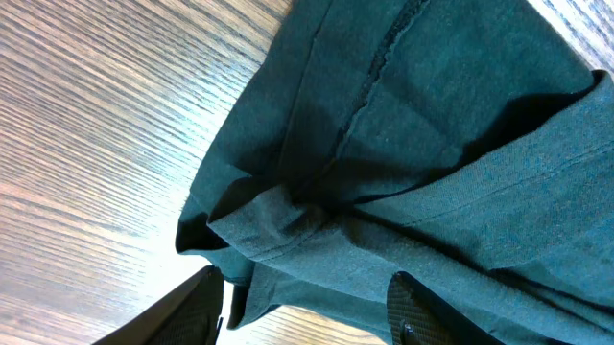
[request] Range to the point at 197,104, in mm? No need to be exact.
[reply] 127 mm.
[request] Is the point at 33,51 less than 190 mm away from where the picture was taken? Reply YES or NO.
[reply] YES.
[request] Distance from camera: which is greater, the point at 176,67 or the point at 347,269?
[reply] The point at 347,269.
